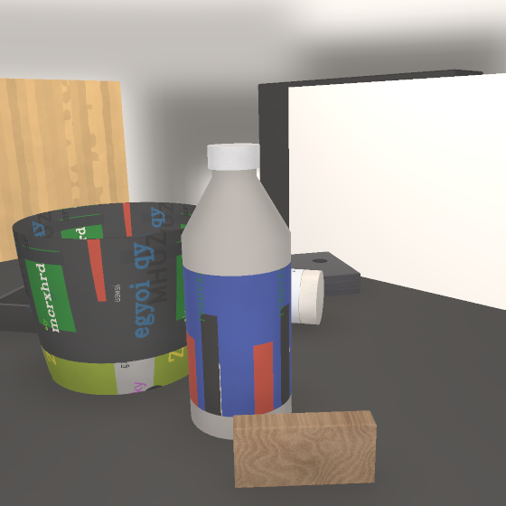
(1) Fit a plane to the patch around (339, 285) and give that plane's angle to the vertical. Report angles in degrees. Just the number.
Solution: 0
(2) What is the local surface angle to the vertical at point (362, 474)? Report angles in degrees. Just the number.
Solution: 0
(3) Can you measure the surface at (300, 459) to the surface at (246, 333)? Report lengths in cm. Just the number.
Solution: 7.2
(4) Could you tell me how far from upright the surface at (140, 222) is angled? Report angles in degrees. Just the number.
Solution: 4
